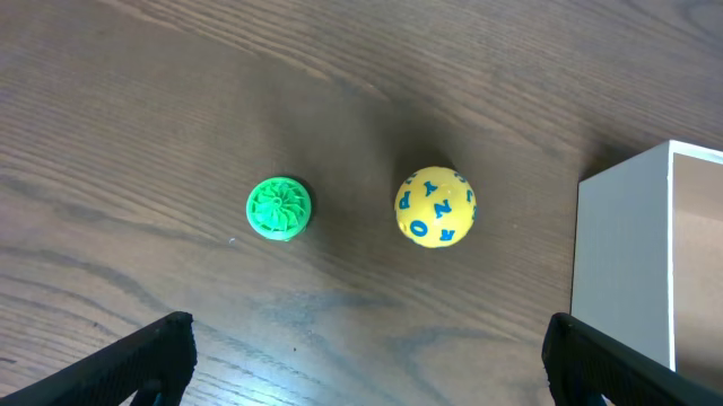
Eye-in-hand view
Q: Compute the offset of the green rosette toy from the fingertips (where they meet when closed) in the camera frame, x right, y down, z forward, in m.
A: (-0.068, -0.029, 0.198)
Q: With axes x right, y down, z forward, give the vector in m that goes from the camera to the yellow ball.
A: (0.052, 0.004, 0.269)
